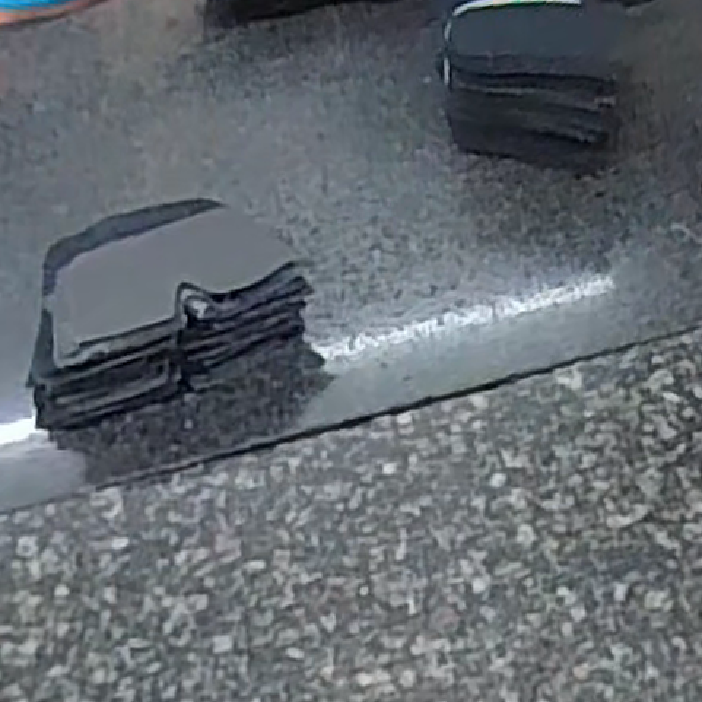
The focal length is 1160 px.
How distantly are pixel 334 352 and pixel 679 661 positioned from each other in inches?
7.14

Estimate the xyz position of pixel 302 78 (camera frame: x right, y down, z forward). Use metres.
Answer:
(-0.026, -0.146, 0.618)

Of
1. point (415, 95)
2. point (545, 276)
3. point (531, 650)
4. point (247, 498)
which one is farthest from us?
point (415, 95)

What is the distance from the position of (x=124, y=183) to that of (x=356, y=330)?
0.15 meters

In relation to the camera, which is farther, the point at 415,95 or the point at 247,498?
the point at 415,95

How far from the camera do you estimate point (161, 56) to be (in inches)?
25.37

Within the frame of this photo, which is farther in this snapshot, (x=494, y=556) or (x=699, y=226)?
(x=699, y=226)

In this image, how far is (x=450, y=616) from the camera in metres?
0.39

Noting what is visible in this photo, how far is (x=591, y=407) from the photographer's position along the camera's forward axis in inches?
17.44

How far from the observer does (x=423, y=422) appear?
0.45 meters

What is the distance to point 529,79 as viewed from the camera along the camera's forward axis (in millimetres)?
519

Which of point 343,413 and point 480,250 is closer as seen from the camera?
point 343,413

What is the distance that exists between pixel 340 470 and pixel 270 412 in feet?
0.14

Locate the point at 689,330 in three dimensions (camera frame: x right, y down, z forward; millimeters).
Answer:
(139, -8, 467)

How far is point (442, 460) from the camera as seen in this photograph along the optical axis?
434mm

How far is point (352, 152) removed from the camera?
574 mm

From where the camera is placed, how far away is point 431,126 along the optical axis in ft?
1.89

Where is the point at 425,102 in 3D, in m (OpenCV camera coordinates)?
(0.039, -0.129, 0.596)

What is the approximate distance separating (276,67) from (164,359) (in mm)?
233

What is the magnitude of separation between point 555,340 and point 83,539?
0.19m

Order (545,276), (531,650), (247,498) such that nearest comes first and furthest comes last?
1. (531,650)
2. (247,498)
3. (545,276)

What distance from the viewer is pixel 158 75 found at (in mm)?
629

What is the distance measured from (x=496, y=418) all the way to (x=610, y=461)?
47 millimetres
